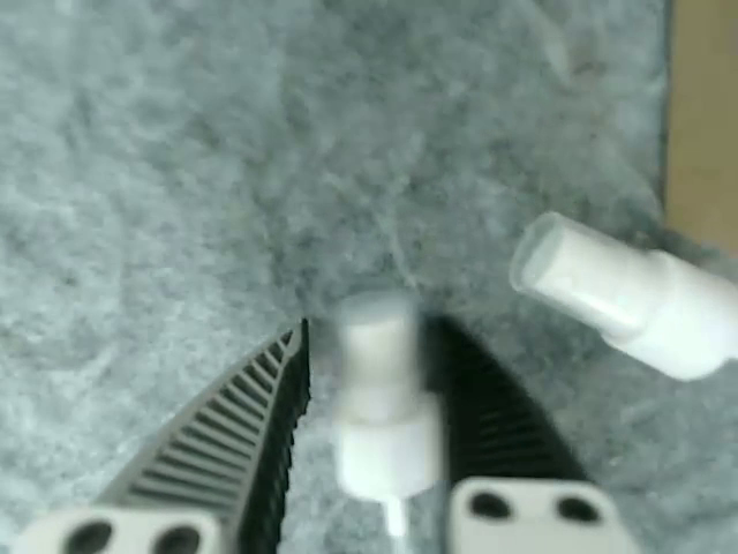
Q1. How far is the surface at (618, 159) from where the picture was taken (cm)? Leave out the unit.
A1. 11.4

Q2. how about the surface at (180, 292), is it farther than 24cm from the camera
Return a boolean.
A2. false

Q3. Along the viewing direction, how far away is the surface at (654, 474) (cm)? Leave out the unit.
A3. 13.7

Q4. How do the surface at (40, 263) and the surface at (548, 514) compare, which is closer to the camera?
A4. surface at (548, 514)

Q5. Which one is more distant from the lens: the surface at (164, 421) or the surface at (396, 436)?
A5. surface at (164, 421)

